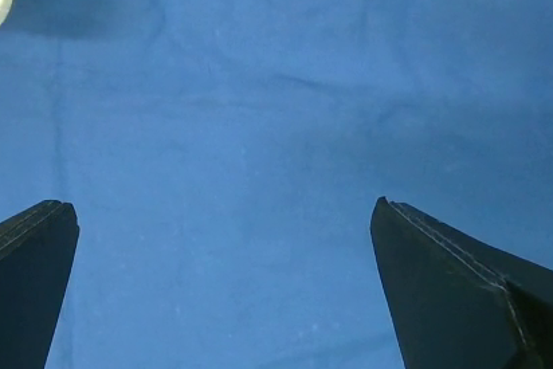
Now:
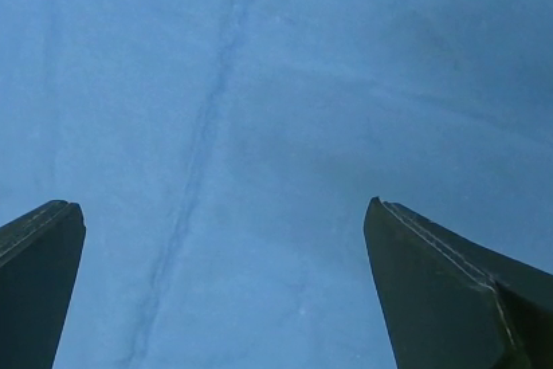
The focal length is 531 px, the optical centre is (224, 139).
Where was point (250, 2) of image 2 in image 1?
[60, 66]
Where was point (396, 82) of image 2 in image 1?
[175, 96]
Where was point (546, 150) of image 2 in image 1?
[296, 117]
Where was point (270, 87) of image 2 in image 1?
[93, 127]
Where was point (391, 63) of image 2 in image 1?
[167, 83]
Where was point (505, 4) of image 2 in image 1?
[225, 15]
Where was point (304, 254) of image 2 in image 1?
[160, 257]
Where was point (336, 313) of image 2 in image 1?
[201, 302]
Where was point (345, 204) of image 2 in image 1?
[175, 205]
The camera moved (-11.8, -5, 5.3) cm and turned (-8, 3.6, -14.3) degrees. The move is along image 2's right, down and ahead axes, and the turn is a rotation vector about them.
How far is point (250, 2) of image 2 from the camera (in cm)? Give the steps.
Same point in image 1: (60, 66)
Lens distortion: small
Without the rotation = (60, 66) rotated by (8, -3.6, 14.3) degrees = (51, -59)
Disparity in x = 51 - 250 = -199 px
Pixels from centre = 51 - 224 = -173 px
Depth = (focal length * move right - pixels from centre * move ahead) / disparity = (531 * (-11.8) - (-173) * 5.3) / (-199) = (-6265.8 - (-916.9)) / (-199) = -5348.9 / (-199) = 26.9 cm
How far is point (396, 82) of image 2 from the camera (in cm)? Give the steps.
Same point in image 1: (175, 96)
Lens distortion: small
Without the rotation = (175, 96) rotated by (8, -3.6, 14.3) degrees = (162, 5)
Disparity in x = 162 - 396 = -234 px
Pixels from centre = 162 - 224 = -62 px
Depth = (focal length * move right - pixels from centre * move ahead) / disparity = (531 * (-11.8) - (-62) * 5.3) / (-234) = (-6265.8 - (-328.6)) / (-234) = -5937.2 / (-234) = 25.4 cm
